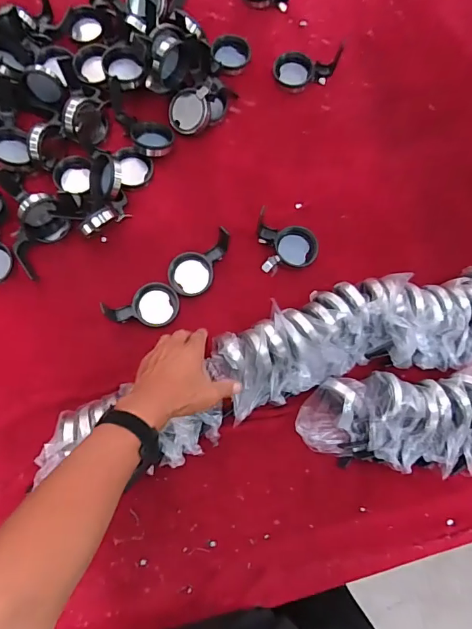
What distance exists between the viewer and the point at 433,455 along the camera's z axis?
0.629 m

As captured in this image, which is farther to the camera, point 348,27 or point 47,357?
point 348,27

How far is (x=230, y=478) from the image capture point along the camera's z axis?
2.102 ft

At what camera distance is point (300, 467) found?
65.2 centimetres

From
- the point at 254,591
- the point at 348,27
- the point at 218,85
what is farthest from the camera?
the point at 348,27

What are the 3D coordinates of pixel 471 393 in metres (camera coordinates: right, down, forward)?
(0.334, 0.113, 0.621)

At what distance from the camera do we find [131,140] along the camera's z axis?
0.735m

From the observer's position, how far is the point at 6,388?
0.645m

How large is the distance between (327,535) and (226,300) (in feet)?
1.279

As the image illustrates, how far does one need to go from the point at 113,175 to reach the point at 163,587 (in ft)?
1.974

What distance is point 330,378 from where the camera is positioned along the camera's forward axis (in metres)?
0.641

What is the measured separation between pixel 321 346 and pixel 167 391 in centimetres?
24.6

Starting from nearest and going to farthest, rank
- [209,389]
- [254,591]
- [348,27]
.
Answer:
[209,389]
[254,591]
[348,27]

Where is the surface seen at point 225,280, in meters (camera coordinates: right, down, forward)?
(-0.018, -0.053, 0.715)

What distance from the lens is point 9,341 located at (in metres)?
0.661

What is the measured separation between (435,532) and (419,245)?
44.1 cm

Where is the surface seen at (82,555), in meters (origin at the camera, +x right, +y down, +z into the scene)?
(-0.128, 0.201, 0.353)

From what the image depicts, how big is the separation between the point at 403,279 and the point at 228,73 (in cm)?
47.1

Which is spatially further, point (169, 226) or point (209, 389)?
point (169, 226)

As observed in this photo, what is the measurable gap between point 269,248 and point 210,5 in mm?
470

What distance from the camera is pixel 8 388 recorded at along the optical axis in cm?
64.5

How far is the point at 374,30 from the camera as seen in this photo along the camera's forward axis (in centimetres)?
82.2

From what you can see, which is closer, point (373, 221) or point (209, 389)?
point (209, 389)
